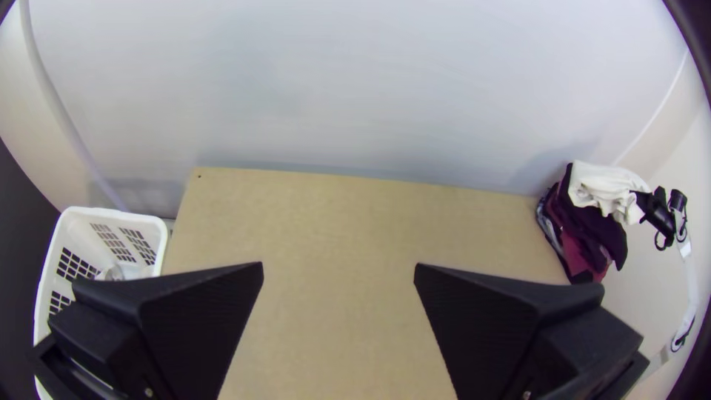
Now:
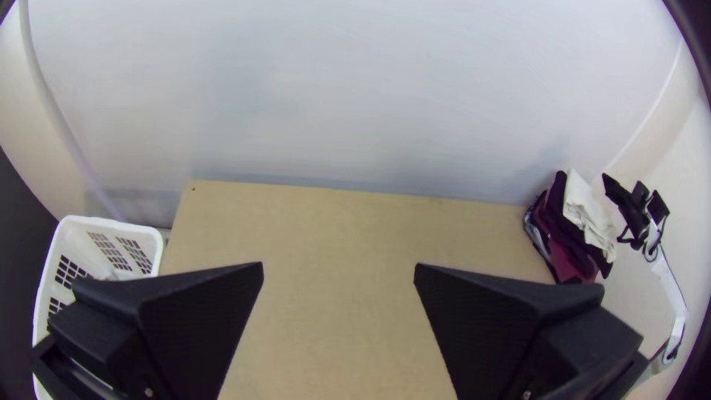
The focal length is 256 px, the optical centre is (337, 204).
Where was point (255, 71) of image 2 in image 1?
[262, 54]
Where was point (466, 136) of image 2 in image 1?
[479, 125]
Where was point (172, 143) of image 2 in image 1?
[177, 130]
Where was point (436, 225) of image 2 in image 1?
[448, 215]
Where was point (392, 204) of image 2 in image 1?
[404, 192]
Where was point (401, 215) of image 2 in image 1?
[412, 204]
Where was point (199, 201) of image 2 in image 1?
[204, 190]
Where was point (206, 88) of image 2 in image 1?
[211, 72]
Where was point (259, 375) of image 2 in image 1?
[266, 371]
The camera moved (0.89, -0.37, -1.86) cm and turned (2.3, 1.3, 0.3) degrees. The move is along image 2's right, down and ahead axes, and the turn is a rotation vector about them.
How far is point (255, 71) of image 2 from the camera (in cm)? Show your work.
In image 1: (262, 54)
Lens distortion: too large to triangulate
Estimated depth ≈ 38.1 cm
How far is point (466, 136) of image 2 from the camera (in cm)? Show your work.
In image 1: (479, 125)
Lens distortion: too large to triangulate
Estimated depth ≈ 52.6 cm
